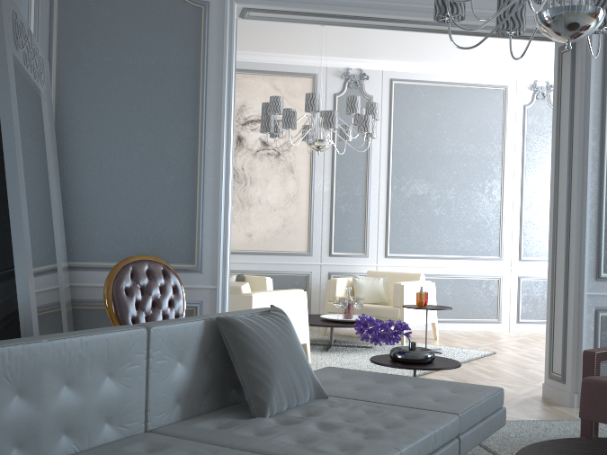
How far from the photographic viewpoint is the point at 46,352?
6.50 feet

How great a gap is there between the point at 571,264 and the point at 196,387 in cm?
290

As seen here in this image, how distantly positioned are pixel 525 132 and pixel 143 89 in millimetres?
5399

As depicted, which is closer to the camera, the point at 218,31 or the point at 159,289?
the point at 159,289

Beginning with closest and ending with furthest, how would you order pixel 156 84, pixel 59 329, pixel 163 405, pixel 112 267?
1. pixel 163 405
2. pixel 59 329
3. pixel 112 267
4. pixel 156 84

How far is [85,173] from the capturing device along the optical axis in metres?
4.12

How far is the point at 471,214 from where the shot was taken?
27.6 ft

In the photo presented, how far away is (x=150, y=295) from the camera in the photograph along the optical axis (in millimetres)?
3893

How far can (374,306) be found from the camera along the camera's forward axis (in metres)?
7.18

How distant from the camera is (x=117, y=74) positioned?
13.6ft

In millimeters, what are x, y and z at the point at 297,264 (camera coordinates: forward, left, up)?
(8046, 65, -377)

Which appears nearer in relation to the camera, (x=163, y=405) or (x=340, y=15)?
(x=163, y=405)

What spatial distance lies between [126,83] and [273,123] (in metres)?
2.53

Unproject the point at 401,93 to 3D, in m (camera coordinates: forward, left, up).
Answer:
(8.26, -1.01, 1.37)

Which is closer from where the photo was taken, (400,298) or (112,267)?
(112,267)

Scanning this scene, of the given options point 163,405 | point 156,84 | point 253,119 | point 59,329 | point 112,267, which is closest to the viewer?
point 163,405

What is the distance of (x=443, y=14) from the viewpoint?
3.00 meters

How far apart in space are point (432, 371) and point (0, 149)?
367 centimetres

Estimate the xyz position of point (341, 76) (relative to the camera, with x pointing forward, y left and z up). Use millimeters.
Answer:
(8138, -381, 1529)

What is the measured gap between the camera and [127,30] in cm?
416

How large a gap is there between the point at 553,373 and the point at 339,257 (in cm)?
352

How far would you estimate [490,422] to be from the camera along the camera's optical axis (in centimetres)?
302

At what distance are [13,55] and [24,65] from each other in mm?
251
